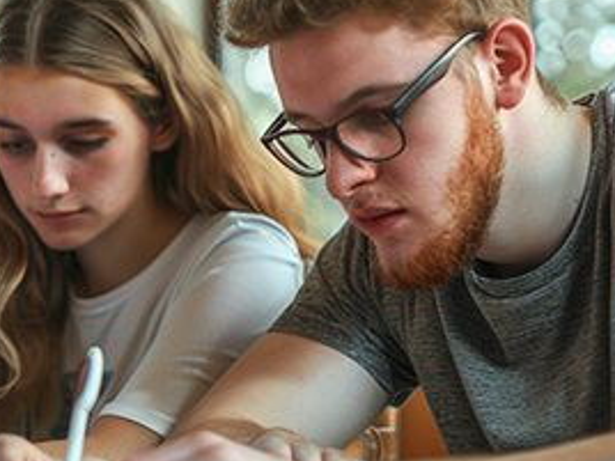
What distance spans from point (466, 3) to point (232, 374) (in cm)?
44

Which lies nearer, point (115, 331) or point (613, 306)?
point (613, 306)

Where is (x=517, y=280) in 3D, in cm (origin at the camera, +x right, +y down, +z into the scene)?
(21, 5, 122)

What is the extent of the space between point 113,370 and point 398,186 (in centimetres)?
63

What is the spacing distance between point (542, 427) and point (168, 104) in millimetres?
728

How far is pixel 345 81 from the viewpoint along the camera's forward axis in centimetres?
111

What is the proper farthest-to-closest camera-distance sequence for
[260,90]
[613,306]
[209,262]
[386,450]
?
[260,90] > [386,450] > [209,262] > [613,306]

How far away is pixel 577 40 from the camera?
3.56 m

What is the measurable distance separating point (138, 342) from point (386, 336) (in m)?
0.42

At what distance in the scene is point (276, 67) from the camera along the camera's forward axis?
1176mm

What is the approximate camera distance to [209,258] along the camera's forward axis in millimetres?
1566

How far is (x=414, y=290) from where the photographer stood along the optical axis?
1288 millimetres

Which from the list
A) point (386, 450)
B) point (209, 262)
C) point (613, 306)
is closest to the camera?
point (613, 306)

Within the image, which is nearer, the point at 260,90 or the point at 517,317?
the point at 517,317

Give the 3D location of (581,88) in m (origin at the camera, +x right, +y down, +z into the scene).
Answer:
(0.78, -0.40, 3.54)

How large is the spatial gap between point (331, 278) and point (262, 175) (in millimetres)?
402

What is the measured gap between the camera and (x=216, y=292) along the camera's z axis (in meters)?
1.48

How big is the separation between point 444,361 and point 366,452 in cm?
51

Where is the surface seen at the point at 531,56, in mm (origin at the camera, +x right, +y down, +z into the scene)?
(217, -169, 1204)

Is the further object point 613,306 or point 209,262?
point 209,262

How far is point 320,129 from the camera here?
1157 mm

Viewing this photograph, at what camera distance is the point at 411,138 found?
1134mm

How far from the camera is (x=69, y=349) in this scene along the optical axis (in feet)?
5.63
